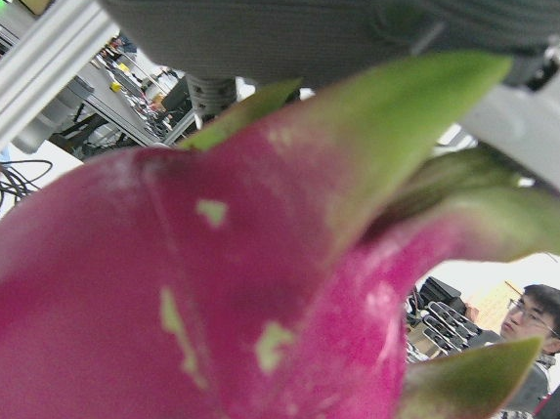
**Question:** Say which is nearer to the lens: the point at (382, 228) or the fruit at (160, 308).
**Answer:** fruit at (160, 308)

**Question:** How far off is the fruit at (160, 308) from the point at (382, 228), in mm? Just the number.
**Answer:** 50

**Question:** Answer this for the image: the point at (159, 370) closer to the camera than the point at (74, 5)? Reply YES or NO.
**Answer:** YES

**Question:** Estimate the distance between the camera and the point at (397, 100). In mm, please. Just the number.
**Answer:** 86

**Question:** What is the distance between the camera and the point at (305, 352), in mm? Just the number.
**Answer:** 84

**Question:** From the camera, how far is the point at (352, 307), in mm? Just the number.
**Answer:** 92

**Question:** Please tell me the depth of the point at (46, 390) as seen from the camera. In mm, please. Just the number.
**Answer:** 75

